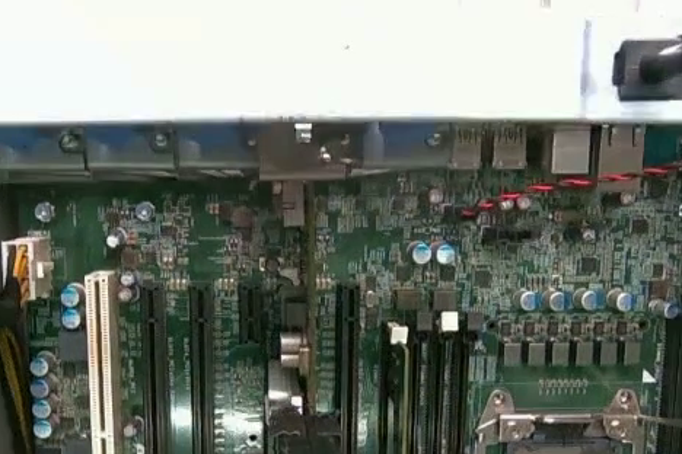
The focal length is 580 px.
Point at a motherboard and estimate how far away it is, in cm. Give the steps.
Position in the image: (472, 312)
Opposite edges: (28, 318), (666, 335)
Apparent size = √((666 − 28)² + (335 − 318)²) = 638 px
Actual size ≈ 27.4 cm
Depth = focal length × actual size / apparent size = 580 × 27.4 / 638 = 24.9 cm
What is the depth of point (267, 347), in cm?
24.4
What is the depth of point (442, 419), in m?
0.25
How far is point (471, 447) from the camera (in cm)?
25.0
